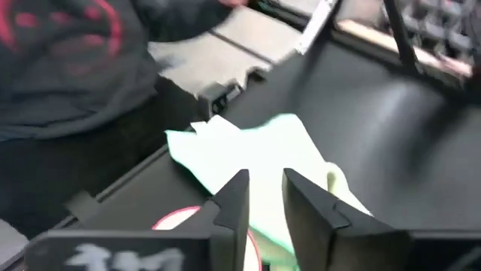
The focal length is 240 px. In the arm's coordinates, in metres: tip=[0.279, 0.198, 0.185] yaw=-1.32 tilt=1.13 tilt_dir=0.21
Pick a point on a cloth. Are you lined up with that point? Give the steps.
Cloth: at (221, 150)
Where the gripper would land, going straight down: below the image
Offset right in the image: about -0.022 m
Offset up in the image: about 0.154 m
Image right, in the arm's axes = (cos(yaw), sin(yaw)) = (cos(-1.32), sin(-1.32)) = (0.248, -0.969)
Image up, in the arm's axes = (-sin(yaw), cos(yaw)) = (0.969, 0.248)
Move = offset right * image right + offset up * image up = -0.022 * (0.248, -0.969) + 0.154 * (0.969, 0.248) = (0.144, 0.060) m
Goal = tip + move = (0.279, 0.198) + (0.144, 0.060) = (0.423, 0.258) m
Distance to move = sqrt(0.144^2 + 0.060^2) = 0.156 m
Lined up (within 0.02 m)? 0.156 >= 0.02, so no
